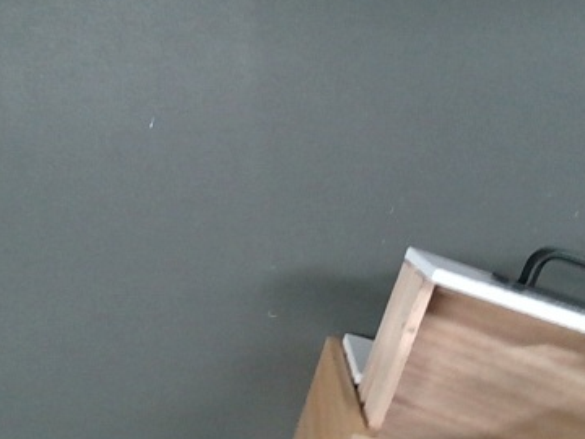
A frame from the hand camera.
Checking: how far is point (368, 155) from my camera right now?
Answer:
roughly 57.1cm
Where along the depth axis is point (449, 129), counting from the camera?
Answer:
roughly 56.9cm
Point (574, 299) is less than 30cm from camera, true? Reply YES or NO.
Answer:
NO
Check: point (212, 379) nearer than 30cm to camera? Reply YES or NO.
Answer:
NO
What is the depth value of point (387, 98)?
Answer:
roughly 56.4cm
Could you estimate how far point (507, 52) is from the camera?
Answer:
roughly 56.0cm
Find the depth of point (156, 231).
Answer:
roughly 57.7cm
